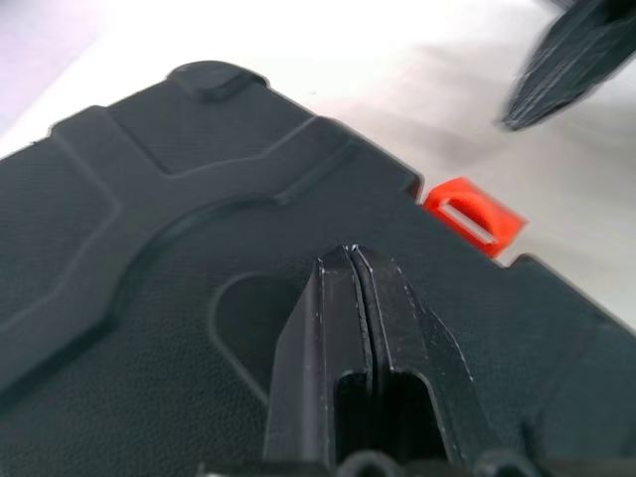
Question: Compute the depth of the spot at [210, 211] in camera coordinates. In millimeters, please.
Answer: approximately 113 mm

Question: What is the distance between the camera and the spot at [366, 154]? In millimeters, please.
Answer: approximately 136 mm

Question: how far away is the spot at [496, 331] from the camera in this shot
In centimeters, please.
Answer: approximately 9.9 cm

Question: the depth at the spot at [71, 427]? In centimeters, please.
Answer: approximately 8.3 cm

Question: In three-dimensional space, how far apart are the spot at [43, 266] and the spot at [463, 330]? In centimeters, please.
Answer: approximately 11.2 cm

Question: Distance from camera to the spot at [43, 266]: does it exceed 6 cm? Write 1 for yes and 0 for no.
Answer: 1

